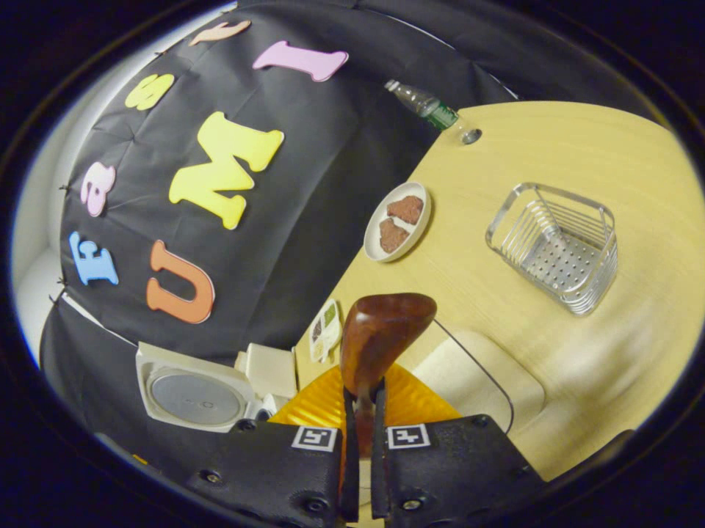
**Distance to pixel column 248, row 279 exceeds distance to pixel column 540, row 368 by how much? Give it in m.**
Approx. 0.574 m.

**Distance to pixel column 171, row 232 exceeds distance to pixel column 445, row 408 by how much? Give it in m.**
Approx. 0.545 m.

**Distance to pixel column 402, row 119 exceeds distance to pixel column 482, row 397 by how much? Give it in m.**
Approx. 0.396 m.

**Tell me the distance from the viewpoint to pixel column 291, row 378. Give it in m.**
Approx. 0.584 m.

